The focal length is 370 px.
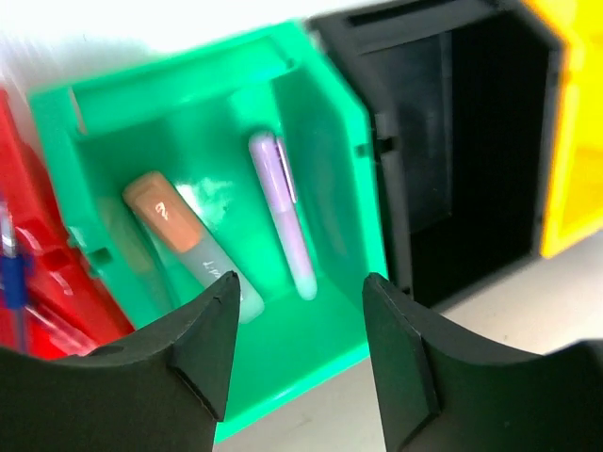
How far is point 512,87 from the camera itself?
0.218m

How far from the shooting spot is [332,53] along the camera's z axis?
0.175m

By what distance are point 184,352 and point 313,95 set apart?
5.05 inches

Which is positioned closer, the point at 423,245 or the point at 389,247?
the point at 389,247

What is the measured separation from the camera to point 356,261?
203mm

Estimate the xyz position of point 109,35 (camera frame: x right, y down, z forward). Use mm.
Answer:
(-93, -91, 171)

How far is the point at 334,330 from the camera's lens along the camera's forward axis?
9.04 inches

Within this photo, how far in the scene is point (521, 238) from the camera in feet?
0.835

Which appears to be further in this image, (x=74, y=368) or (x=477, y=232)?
(x=477, y=232)

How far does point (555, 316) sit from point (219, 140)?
44.9cm

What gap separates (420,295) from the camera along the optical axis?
0.793 feet

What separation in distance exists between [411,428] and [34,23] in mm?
210

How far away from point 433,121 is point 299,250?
0.442ft

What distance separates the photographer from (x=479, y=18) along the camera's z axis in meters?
0.201

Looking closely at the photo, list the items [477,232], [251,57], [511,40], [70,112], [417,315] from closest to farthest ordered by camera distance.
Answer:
[417,315] → [70,112] → [251,57] → [511,40] → [477,232]

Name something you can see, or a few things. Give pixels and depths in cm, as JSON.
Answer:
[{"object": "green bin", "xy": [189, 75], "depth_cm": 15.8}, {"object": "lilac marker", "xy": [283, 212], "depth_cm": 23.4}, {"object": "red bin", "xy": [38, 235], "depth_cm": 12.4}, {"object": "orange-capped marker", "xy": [179, 240], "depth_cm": 20.8}]

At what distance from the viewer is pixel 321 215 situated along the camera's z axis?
223 millimetres

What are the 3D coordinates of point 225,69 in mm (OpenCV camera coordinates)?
(-36, -71, 161)
